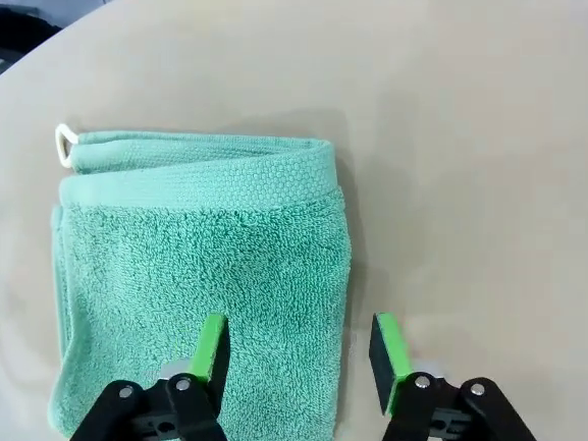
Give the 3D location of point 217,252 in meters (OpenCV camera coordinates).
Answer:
(-0.031, 0.013, 0.146)

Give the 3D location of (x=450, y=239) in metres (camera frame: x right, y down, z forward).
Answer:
(0.068, 0.008, 0.151)

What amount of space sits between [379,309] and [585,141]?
0.124 meters

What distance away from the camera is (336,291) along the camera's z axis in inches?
5.81

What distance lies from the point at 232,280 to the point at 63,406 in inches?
5.11

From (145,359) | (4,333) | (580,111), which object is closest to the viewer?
(580,111)

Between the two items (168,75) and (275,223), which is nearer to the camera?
(275,223)

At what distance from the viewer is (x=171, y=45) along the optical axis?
178 mm

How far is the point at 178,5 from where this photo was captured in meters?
0.174

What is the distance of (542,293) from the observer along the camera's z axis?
140 mm

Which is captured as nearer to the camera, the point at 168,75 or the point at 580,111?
the point at 580,111

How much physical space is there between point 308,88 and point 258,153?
0.038 meters

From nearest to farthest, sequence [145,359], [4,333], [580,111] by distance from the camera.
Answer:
[580,111] → [145,359] → [4,333]

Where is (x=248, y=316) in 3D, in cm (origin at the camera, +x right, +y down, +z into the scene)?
(-1.9, 4.0, 15.1)

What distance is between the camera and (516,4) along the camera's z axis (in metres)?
0.124

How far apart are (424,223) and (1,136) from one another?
33.3cm

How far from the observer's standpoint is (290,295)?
147mm

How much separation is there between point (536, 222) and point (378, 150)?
0.078 meters

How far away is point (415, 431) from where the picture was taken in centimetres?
7.6

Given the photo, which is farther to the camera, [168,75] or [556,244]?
[168,75]

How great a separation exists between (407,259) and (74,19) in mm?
1826

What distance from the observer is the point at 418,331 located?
0.161 meters

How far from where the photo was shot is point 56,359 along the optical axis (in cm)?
26.0
